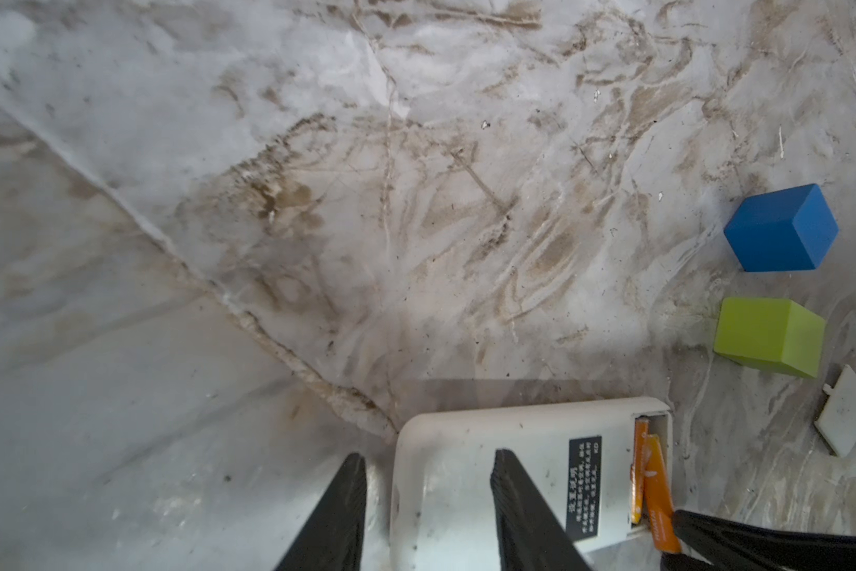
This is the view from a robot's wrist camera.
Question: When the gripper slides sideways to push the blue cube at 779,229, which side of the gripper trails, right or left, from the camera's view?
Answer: left

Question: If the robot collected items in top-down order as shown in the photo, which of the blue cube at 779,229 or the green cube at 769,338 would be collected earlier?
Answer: the blue cube

